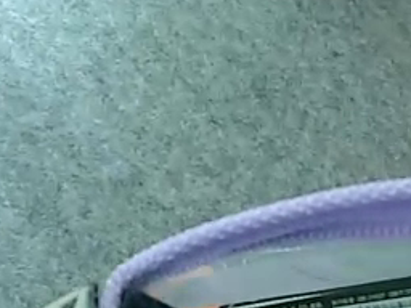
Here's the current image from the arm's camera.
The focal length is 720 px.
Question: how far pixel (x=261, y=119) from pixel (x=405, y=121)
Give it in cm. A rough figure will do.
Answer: They're about 10 cm apart.

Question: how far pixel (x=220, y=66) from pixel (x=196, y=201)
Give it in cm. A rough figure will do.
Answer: They're about 8 cm apart.

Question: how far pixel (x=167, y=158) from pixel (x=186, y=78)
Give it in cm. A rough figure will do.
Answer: They're about 5 cm apart.

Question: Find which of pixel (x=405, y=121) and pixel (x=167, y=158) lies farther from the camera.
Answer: I'd go with pixel (x=405, y=121).

